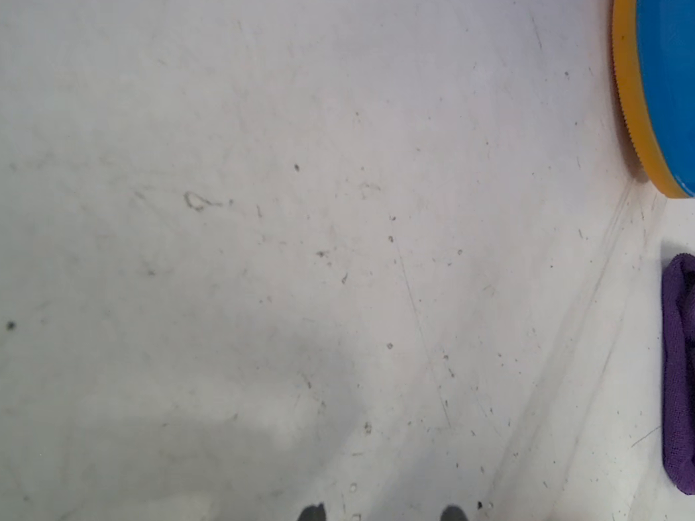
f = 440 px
Along the camera's viewing axis, pixel (x=281, y=268) is 10 cm out.
Of the two, pixel (x=570, y=44) and pixel (x=309, y=346), the farther is pixel (x=570, y=44).
Pixel (x=413, y=386) and pixel (x=309, y=346) are 4 cm apart.
The picture puts pixel (x=391, y=415) at a depth of 12 cm.
From the viewpoint of this photo, pixel (x=413, y=386) is 13 cm away.
From pixel (x=504, y=254) to pixel (x=281, y=268) it is 9 cm.
